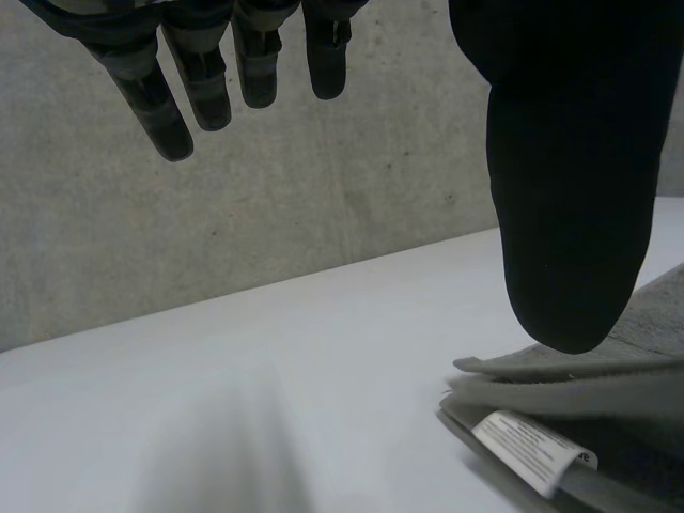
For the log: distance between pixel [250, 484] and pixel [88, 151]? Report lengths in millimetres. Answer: 521 mm.
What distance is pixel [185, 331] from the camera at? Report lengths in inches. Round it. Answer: 21 in.
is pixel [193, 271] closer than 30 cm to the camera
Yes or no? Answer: No.
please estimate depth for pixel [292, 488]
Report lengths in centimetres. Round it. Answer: 25 cm.
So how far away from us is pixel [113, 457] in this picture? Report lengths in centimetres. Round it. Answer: 31 cm.
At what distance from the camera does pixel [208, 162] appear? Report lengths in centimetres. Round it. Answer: 63 cm.
